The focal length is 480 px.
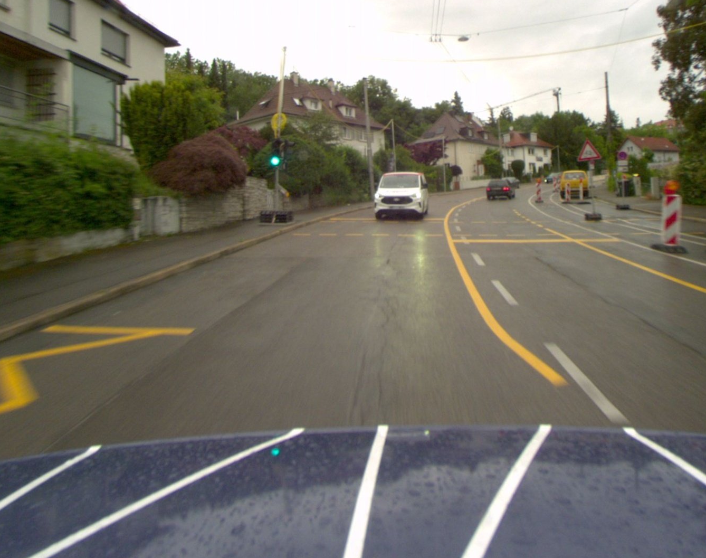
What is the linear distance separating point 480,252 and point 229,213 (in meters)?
9.65

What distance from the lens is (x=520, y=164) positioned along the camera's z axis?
7069 cm

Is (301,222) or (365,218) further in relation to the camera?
(365,218)

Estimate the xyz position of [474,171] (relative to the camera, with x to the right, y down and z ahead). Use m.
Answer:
(17.79, -15.58, 67.57)

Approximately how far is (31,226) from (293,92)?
1648 inches

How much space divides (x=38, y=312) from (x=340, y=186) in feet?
83.9

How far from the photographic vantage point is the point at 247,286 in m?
8.30

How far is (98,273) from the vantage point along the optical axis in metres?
8.63

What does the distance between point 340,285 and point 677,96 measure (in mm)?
21004

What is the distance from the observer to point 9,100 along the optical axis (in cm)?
1222

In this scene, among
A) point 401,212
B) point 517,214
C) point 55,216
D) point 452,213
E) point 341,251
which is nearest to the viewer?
point 55,216

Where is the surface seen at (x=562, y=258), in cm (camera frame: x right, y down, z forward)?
(437, -42, 978)

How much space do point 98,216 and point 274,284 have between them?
15.4 feet

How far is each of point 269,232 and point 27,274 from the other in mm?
6892

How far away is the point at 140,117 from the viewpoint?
14.6 meters

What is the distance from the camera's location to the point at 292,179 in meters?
22.4

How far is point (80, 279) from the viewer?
830cm

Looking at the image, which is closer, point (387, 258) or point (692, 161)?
point (387, 258)

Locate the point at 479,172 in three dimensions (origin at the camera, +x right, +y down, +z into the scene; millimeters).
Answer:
(18912, -15699, 68480)

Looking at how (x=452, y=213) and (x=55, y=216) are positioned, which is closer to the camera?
(x=55, y=216)

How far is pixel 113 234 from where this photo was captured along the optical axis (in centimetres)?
1104

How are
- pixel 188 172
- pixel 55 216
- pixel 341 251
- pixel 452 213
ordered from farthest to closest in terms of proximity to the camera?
pixel 452 213, pixel 188 172, pixel 341 251, pixel 55 216

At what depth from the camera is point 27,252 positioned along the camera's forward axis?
8732 millimetres
